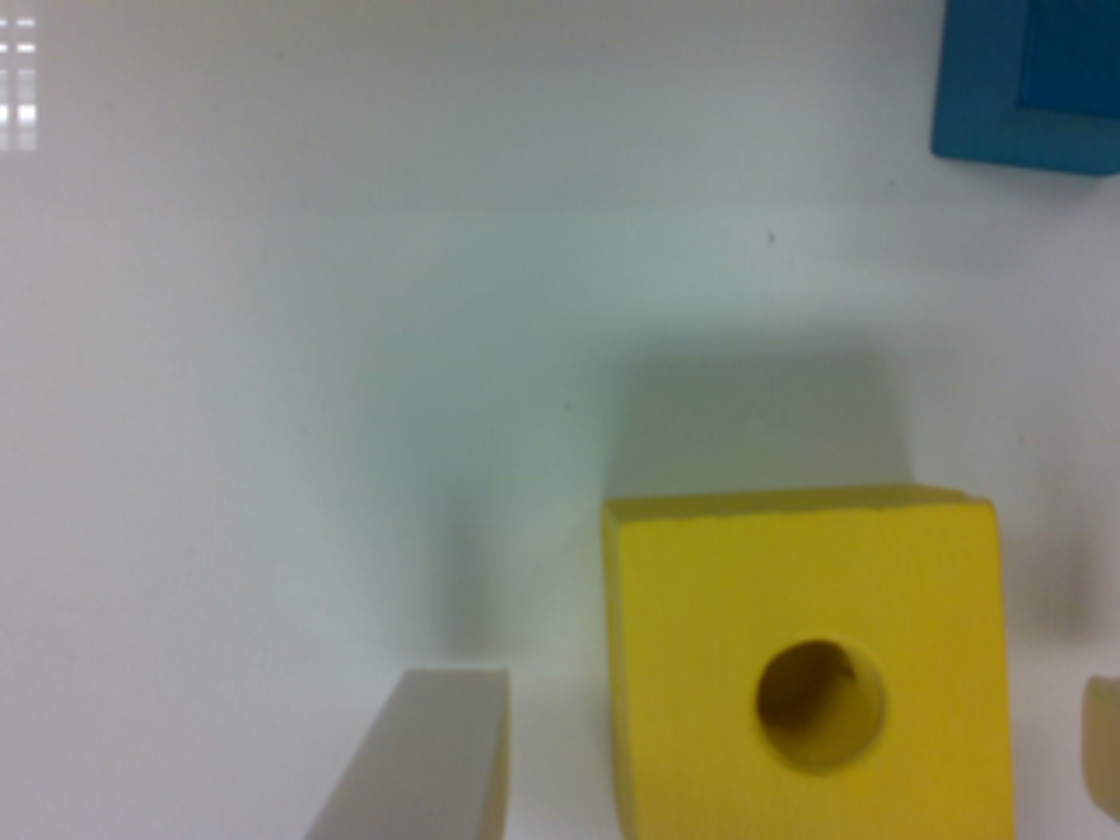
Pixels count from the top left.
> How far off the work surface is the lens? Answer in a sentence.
It's 16.5 centimetres up.
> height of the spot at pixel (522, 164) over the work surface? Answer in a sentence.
It's 0.0 centimetres up.
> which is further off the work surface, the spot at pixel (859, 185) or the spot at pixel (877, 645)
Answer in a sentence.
It's the spot at pixel (877, 645).
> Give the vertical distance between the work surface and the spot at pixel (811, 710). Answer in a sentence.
Its height is 1.5 centimetres.
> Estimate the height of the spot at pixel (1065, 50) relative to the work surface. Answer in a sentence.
It's 2.5 centimetres up.
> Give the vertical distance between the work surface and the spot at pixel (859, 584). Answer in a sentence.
It's 3.0 centimetres up.
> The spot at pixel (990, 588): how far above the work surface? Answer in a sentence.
It's 3.1 centimetres up.
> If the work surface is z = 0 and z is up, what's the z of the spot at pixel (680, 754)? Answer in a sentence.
It's 3.2 centimetres up.
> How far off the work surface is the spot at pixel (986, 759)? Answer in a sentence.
Its height is 3.2 centimetres.
